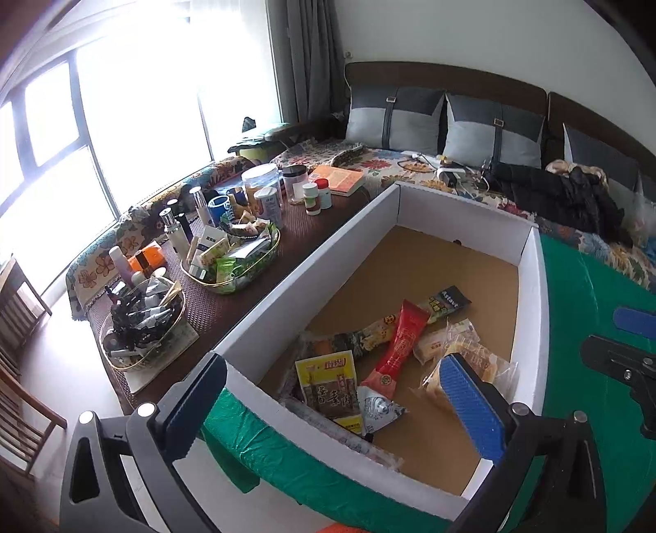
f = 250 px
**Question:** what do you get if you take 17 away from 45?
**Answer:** 45 minus 17 is 28.

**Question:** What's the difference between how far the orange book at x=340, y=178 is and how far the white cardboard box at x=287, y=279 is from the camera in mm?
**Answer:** 551 millimeters.

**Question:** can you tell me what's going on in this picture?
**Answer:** a gripper is held over an open white box with a few snack-like packets in it, next to a dark table with baskets and bottles and a seat with grey cushions.

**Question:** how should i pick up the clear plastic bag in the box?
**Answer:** gently, pinching a loose edge

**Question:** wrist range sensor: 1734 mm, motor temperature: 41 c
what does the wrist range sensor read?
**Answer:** 1734 mm

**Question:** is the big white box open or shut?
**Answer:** it's open

